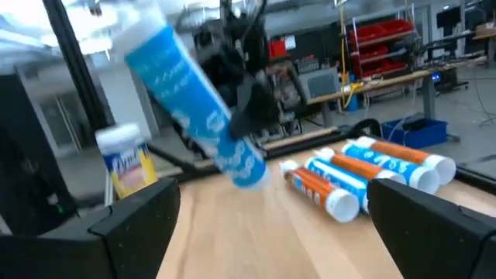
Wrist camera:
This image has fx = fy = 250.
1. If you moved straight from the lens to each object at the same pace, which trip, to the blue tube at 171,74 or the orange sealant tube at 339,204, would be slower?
the orange sealant tube
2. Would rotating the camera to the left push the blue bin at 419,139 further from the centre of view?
yes
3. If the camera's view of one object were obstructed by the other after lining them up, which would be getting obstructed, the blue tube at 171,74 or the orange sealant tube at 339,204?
the orange sealant tube
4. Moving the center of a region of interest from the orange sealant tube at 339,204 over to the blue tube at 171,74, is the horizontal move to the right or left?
left
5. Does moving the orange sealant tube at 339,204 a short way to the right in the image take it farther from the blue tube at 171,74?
yes
